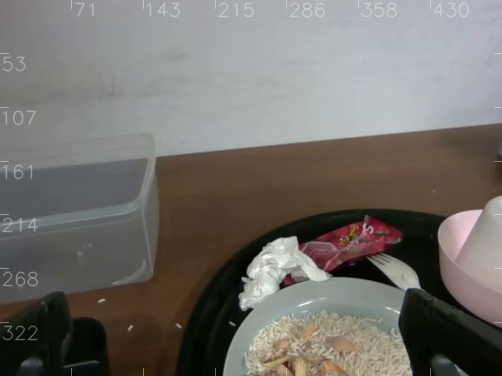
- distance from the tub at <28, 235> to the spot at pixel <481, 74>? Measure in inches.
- A straight line from the tub at <28, 235> to the spot at pixel <481, 74> would be 28.9 inches long.
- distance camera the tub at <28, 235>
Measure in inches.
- The tub at <28, 235> sits 10.7 inches from the camera.
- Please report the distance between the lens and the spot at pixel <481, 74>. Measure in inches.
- From the viewpoint of this photo, the spot at pixel <481, 74> is 24.5 inches away.
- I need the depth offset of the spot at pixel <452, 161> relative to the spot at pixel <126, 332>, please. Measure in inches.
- The distance from the camera to the spot at pixel <452, 161> exceeds that to the spot at pixel <126, 332> by 10.1 inches.
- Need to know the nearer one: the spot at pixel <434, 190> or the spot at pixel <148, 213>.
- For the spot at pixel <434, 190> versus the spot at pixel <148, 213>, closer to the camera is the spot at pixel <148, 213>.
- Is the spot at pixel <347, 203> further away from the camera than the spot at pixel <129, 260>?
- yep
